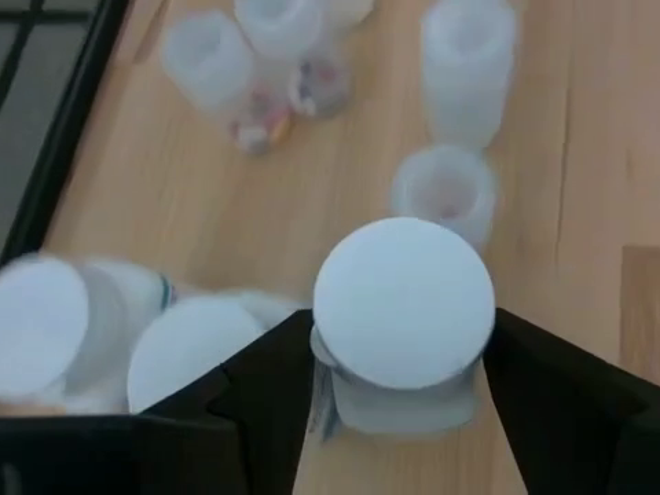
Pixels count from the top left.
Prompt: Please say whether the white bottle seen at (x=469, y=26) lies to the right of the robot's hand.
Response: yep

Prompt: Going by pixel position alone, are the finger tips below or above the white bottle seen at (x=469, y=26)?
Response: below

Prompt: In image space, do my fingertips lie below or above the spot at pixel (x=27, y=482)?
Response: above

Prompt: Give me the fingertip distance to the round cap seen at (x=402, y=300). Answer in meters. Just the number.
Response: 0.013

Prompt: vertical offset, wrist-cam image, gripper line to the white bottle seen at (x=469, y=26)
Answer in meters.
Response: 0.076 up

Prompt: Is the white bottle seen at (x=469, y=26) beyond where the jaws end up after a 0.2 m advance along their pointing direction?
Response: nope

